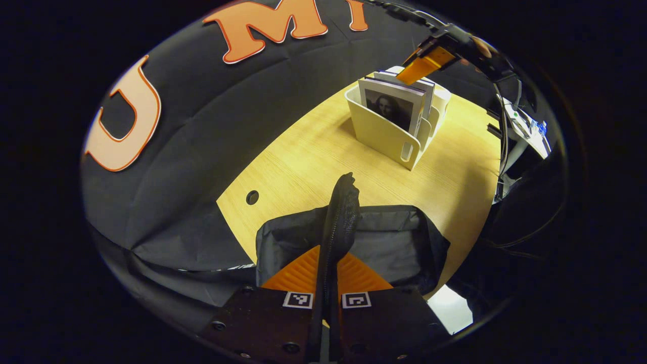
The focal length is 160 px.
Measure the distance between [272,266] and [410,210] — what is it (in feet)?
1.260

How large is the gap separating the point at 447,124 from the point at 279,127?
0.711m

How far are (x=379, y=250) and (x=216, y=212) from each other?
0.711 m

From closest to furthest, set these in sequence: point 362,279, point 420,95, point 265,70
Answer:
point 362,279 → point 420,95 → point 265,70

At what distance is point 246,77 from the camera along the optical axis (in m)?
0.339

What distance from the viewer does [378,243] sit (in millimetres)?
382

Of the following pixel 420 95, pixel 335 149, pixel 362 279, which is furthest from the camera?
pixel 335 149

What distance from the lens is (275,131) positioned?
0.613 metres

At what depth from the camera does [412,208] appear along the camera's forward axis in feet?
1.244

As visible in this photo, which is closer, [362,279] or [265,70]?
[362,279]

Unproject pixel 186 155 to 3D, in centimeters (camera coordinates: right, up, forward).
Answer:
(-44.6, 11.1, 38.1)

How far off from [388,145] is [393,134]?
0.209ft

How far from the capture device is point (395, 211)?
382 millimetres

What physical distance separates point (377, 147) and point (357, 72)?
551 mm

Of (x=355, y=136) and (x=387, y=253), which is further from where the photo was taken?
(x=355, y=136)

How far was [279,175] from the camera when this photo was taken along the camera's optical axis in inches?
22.61

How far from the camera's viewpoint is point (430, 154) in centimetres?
45.0

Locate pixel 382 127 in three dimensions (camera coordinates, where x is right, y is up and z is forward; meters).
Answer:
(0.160, 0.176, 0.384)

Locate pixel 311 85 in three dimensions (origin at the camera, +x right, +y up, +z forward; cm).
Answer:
(-4.5, 46.4, 53.7)

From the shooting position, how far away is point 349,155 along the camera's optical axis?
0.530 m

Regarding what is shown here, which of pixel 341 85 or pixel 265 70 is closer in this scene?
pixel 265 70

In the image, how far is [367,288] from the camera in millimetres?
73

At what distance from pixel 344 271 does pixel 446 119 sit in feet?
2.487
